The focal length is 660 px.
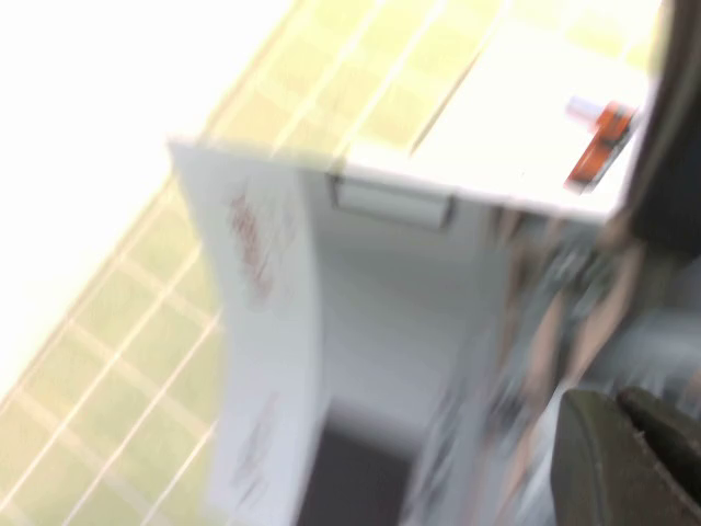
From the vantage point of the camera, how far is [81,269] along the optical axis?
431mm

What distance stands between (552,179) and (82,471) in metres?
0.33

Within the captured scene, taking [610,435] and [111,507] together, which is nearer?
[610,435]

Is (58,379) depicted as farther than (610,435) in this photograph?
Yes

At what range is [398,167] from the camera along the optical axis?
42.5 centimetres

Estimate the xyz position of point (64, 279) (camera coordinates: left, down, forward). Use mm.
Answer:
(179, 5, 422)

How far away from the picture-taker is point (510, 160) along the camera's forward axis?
0.40 m

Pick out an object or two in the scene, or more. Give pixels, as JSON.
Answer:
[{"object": "blurred cover", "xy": [537, 318]}]

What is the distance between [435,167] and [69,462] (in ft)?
0.94

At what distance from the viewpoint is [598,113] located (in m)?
0.39

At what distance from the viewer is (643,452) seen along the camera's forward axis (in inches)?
3.44

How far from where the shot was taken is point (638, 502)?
0.08 metres

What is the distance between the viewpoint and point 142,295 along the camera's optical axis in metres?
0.43

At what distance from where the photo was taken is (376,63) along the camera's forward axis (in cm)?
46.4

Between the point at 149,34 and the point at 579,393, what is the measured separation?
35.1 cm

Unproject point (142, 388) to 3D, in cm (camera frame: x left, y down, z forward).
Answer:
(12.5, 7.2, 41.0)

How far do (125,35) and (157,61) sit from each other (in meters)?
0.03
